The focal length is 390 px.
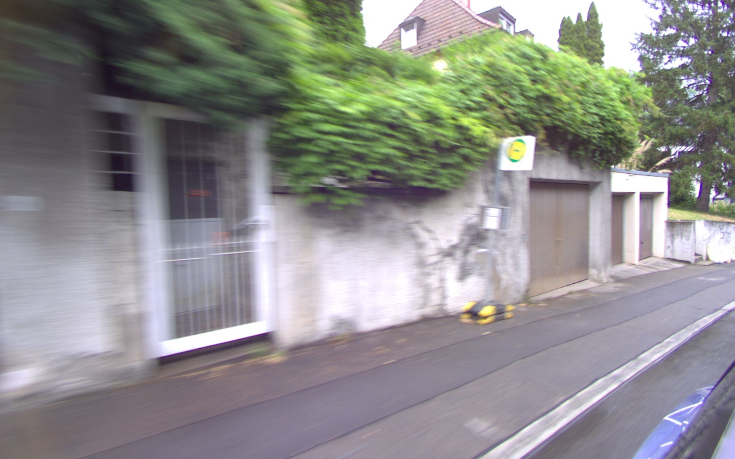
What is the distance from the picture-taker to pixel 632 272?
1095 cm

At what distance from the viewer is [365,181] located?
15.0 feet

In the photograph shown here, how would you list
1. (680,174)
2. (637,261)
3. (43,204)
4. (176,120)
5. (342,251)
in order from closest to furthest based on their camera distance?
(43,204)
(176,120)
(342,251)
(637,261)
(680,174)

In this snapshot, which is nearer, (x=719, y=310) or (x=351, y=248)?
(x=351, y=248)

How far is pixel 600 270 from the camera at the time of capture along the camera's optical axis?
379 inches

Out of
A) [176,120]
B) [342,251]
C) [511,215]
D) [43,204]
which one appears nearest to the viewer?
[43,204]

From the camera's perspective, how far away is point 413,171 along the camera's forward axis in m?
4.61

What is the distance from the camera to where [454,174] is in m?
5.28

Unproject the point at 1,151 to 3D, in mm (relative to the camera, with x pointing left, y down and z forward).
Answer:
(2445, -505, 2576)

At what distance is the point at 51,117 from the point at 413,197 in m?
3.79

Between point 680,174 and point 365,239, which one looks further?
point 680,174

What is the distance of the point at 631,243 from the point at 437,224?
1023 cm

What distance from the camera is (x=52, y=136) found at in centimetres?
276

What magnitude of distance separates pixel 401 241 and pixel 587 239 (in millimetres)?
6524

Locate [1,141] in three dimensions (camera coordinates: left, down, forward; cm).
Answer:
(244, -56, 257)

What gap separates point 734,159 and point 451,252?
26.3 meters

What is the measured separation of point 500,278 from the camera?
6.64 m

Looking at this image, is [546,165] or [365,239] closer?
[365,239]

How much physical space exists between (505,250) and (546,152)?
87.0 inches

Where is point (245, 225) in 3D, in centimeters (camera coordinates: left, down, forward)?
(119, -4, 378)

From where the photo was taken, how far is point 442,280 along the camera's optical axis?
5.65m

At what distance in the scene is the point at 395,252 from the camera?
16.6ft

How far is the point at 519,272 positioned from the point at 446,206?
229 cm
